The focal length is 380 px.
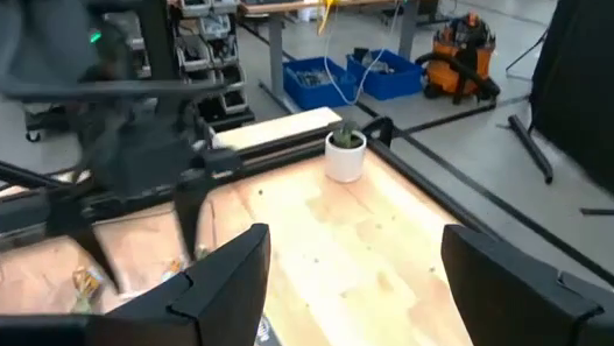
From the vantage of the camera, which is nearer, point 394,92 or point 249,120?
point 249,120

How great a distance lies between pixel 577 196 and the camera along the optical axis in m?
1.972

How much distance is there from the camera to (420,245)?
0.587 m

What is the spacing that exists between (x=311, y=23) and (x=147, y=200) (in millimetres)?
4019

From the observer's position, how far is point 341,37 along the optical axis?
12.661 feet

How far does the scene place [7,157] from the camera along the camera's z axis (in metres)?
2.111

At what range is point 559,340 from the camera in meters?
0.061

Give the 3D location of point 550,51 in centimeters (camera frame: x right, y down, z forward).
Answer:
(150.4, -74.8, 225.5)

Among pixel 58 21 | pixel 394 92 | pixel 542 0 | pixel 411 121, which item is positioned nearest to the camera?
pixel 58 21

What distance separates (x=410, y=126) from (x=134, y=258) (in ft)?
7.502

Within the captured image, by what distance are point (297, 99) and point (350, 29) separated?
179.8 centimetres

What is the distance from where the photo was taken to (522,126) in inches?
98.45

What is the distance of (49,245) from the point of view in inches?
23.14

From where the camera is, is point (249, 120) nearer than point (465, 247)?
No

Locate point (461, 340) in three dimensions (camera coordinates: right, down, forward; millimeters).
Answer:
(192, 208, 457)

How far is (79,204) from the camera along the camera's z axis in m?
0.281

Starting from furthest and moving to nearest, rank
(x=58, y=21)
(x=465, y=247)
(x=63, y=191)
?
(x=63, y=191) → (x=58, y=21) → (x=465, y=247)

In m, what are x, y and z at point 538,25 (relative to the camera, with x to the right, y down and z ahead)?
(2.716, -1.733, 4.282)

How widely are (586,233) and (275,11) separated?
1.987 m

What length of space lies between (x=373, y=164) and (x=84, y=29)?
61.7cm

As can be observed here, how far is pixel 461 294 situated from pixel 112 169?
0.767 feet

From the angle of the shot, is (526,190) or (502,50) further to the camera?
(502,50)

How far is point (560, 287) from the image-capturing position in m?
0.066
